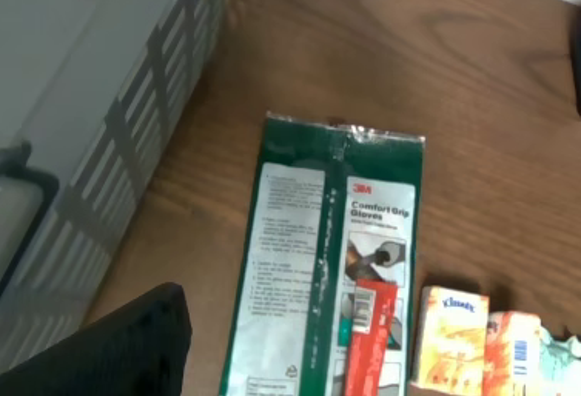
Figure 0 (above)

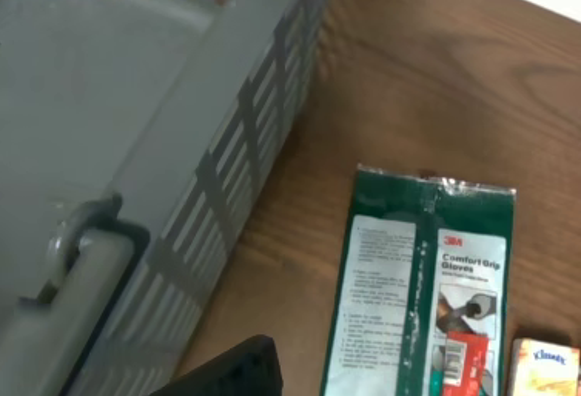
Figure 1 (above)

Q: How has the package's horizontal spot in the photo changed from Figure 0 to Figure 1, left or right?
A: right
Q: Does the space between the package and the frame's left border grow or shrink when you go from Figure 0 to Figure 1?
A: grow
